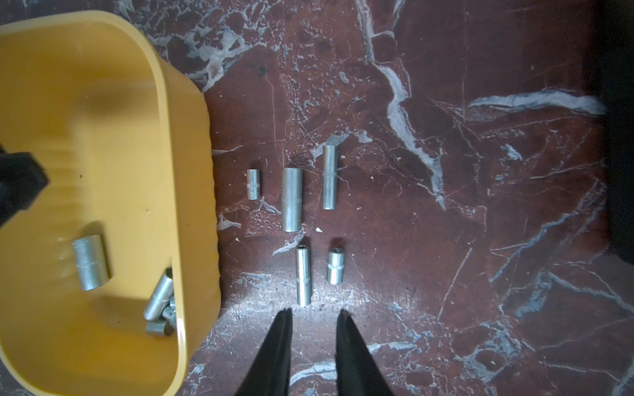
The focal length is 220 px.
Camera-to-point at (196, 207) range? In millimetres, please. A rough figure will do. 165 mm
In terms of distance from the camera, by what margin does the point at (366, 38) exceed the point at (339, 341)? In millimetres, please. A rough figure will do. 86 mm
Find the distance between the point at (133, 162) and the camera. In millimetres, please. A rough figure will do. 208 mm
